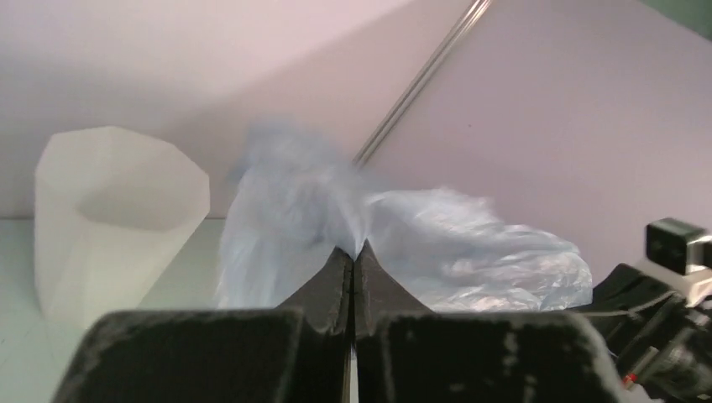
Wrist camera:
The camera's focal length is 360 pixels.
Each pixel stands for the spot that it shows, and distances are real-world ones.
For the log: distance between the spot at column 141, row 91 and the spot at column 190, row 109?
8.9 cm
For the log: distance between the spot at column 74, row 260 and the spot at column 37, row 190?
10.5 cm
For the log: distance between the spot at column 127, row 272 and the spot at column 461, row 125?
76.2 cm
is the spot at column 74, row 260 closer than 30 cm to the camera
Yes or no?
no
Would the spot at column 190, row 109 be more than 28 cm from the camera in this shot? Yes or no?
yes
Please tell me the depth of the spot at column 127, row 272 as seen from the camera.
52.3 cm
